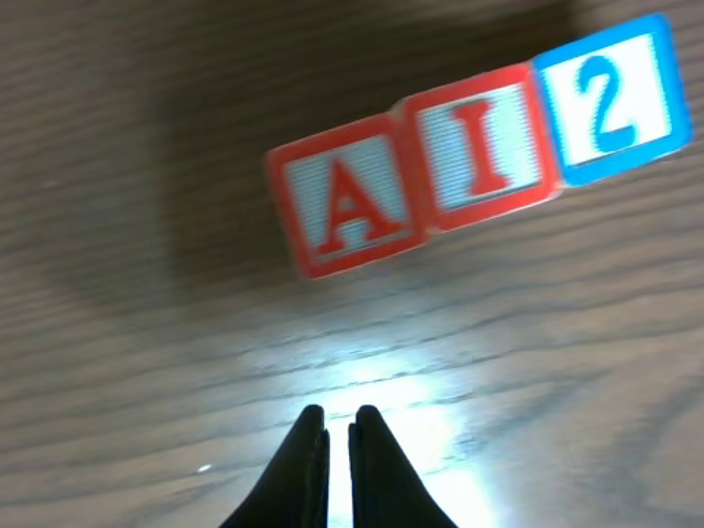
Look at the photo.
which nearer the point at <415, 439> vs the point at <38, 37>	The point at <38, 37>
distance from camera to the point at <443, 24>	128 mm
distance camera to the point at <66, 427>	137 mm
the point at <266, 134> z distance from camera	129 mm
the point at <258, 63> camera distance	126 mm
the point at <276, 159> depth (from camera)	101 mm
